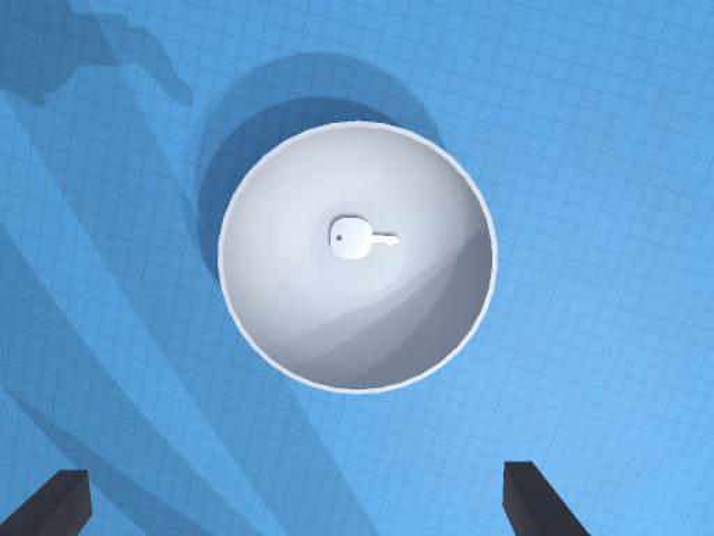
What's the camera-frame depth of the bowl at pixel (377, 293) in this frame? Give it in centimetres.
About 38.4 cm from the camera.
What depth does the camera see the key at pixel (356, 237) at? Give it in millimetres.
Close to 372 mm.
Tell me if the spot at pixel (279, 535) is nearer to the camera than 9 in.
no
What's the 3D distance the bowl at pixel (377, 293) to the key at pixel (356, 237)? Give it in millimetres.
Just about 42 mm.
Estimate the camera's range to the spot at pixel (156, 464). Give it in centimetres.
42.1 cm.
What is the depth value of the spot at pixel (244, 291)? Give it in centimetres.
About 35.1 cm from the camera.
